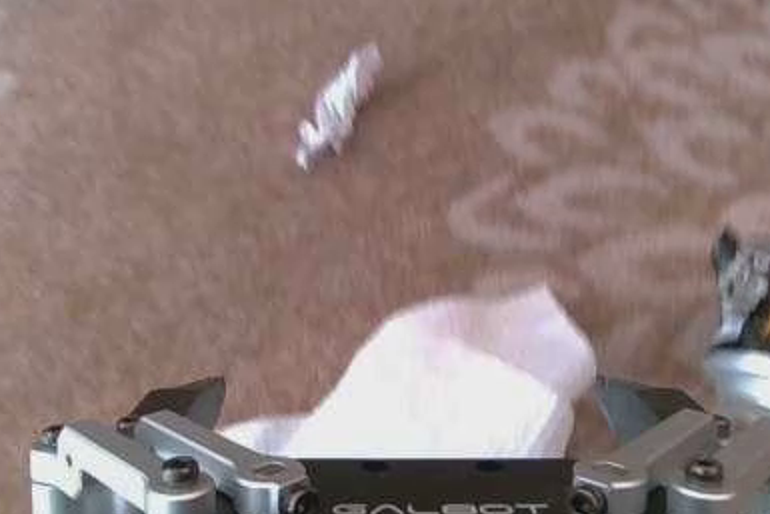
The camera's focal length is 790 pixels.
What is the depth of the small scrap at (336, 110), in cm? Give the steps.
Real span ≈ 7.8 cm
Opposite edges: (302, 167), (375, 45)
Apparent span = sqrt((375 - 302)^2 + (167 - 45)^2) = 142 px
Depth = focal length * real span / apparent span = 790 * 7.8 / 142 = 43.4 cm
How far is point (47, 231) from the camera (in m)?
0.423
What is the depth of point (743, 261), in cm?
26.6
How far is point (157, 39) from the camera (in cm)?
51.7
